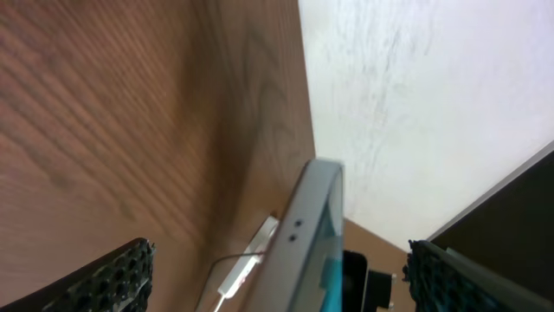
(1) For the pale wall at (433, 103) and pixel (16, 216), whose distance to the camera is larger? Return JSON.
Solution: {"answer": "pale wall at (433, 103)"}
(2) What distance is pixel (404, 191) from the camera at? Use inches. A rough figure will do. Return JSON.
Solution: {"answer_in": 26}
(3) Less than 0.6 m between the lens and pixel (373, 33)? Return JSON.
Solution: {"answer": true}
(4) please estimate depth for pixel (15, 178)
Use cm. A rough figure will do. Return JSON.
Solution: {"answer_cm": 20}
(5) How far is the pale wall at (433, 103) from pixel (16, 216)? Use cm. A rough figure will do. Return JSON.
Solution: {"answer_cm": 48}
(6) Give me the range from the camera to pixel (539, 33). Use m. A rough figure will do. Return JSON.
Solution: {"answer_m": 0.26}
